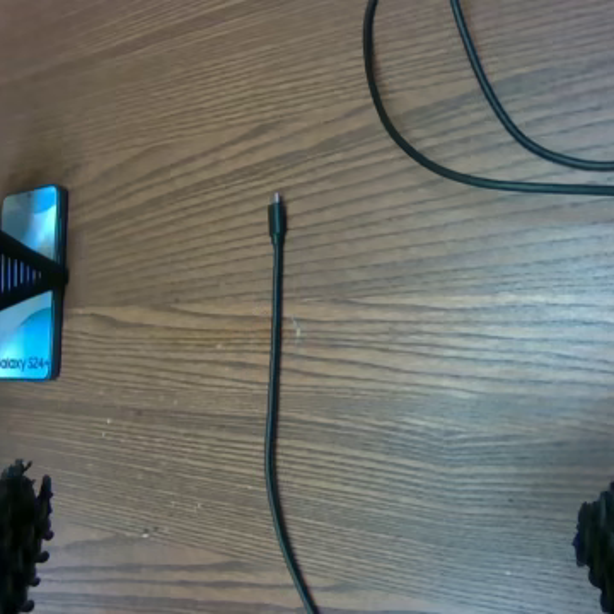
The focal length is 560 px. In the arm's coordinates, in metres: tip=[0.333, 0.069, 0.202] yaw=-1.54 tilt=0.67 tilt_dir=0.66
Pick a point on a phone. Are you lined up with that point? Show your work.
Phone: at (33, 210)
Spot straight below the gripper: (502, 408)
Offset right in the image ≈ -0.367 m
Offset up in the image ≈ 0.143 m
Image right, in the arm's axes = (cos(yaw), sin(yaw)) = (cos(-1.54), sin(-1.54)) = (0.031, -1.000)
Image up, in the arm's axes = (-sin(yaw), cos(yaw)) = (1.000, 0.031)
Move = offset right × image right + offset up × image up = -0.367 × (0.031, -1.000) + 0.143 × (1.000, 0.031) = (0.132, 0.371) m
New position = tip + move = (0.333, 0.069) + (0.132, 0.371) = (0.465, 0.440) m
Distance to move = √(0.132² + 0.371²) = 0.394 m
Lined up (within 0.02 m)? 0.394 ≥ 0.02, so no
